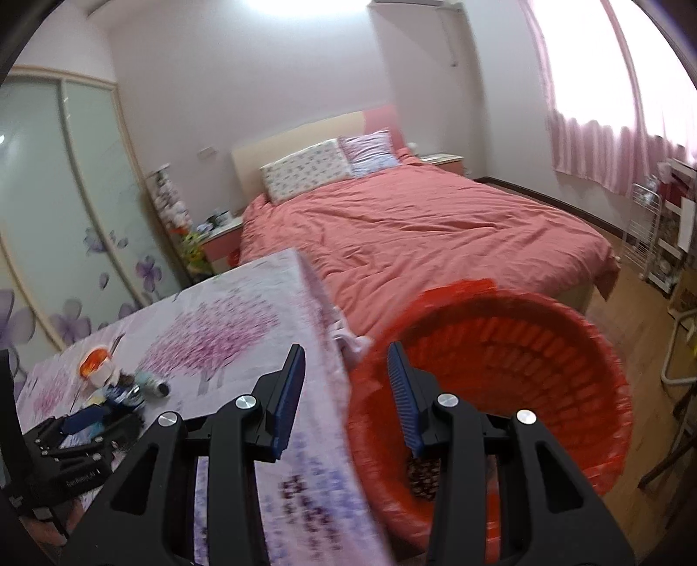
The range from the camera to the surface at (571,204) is 1.73 m.
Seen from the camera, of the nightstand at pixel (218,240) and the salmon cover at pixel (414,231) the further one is the nightstand.
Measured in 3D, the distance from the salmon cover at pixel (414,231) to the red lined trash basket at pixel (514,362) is 0.83 m.
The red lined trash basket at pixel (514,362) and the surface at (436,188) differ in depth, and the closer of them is the red lined trash basket at pixel (514,362).
